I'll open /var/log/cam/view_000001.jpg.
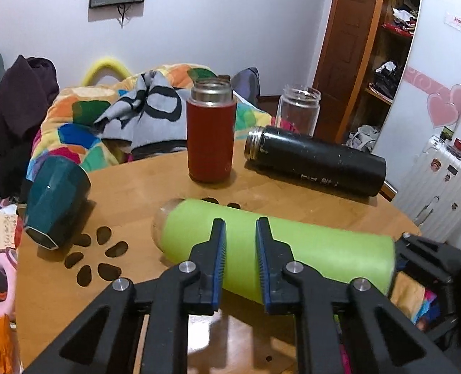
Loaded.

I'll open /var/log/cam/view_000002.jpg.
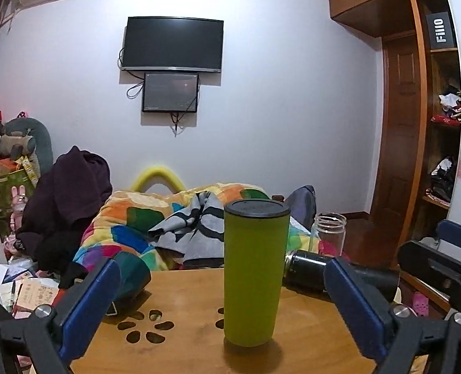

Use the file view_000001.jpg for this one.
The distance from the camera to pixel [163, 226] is 16.6 centimetres.
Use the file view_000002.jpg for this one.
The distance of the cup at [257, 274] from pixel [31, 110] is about 210.3 centimetres.
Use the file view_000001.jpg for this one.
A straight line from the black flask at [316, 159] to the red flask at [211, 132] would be 14.6 centimetres long.
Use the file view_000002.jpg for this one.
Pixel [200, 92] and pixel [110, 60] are 74.2 centimetres apart.
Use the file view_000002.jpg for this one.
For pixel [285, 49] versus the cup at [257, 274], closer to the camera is the cup at [257, 274].
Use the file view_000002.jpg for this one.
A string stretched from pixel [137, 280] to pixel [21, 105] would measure 202.3 centimetres.
